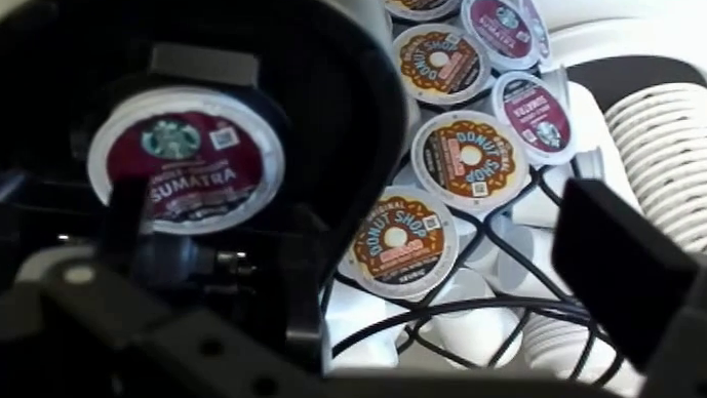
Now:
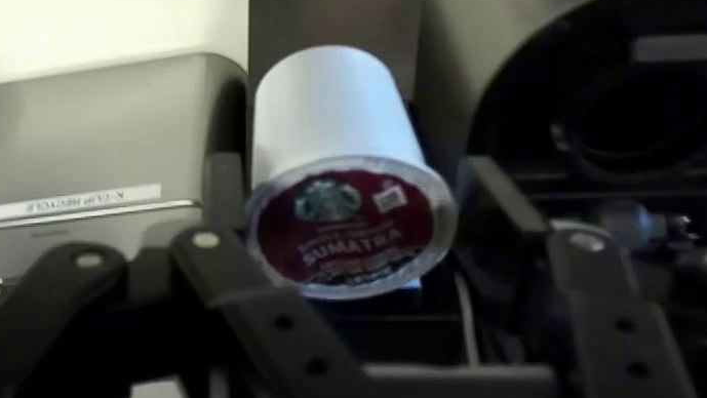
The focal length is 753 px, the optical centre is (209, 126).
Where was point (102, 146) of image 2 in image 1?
out of view
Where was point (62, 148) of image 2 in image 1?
out of view
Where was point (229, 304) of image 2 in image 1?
on the gripper
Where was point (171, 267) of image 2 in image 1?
on the gripper
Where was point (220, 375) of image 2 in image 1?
on the gripper
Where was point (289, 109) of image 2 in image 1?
moved
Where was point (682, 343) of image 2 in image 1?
on the gripper
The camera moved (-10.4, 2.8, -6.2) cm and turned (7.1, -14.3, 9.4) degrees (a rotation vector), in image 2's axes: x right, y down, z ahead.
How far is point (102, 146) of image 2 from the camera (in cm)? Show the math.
Same point in image 1: out of view, so can't triangulate
Estimated depth ≈ 53.3 cm
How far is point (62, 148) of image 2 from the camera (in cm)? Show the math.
Same point in image 1: out of view, so can't triangulate
Estimated depth ≈ 54.1 cm
